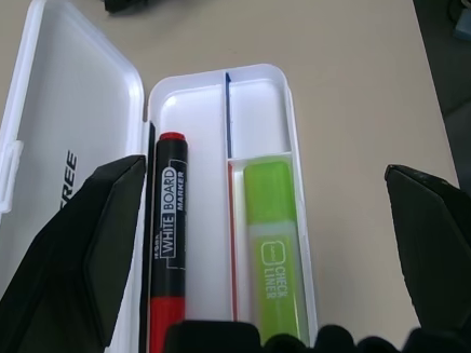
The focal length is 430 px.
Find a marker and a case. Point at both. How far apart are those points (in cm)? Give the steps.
Marker: pixel (167, 275), depth ≈ 21.1 cm
Case: pixel (75, 120), depth ≈ 20.8 cm
Gap across the image ≈ 8.9 cm
Depth gap = 21.1 − 20.8 = 0.3 cm
Total distance = √(gap across the image² + depth gap²) = √(8.9² + 0.3²) = 8.9 cm
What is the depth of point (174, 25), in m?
0.31
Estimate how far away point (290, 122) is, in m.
0.25
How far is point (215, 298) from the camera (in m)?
0.22
